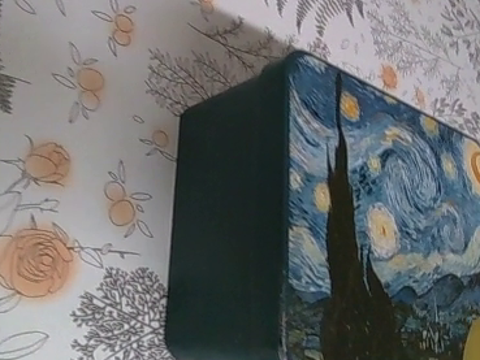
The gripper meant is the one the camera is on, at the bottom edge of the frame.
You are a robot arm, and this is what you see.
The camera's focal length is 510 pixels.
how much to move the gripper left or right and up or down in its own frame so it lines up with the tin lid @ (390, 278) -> 7.3 centimetres right / 6.6 centimetres down
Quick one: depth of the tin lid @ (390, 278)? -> 21.2 centimetres
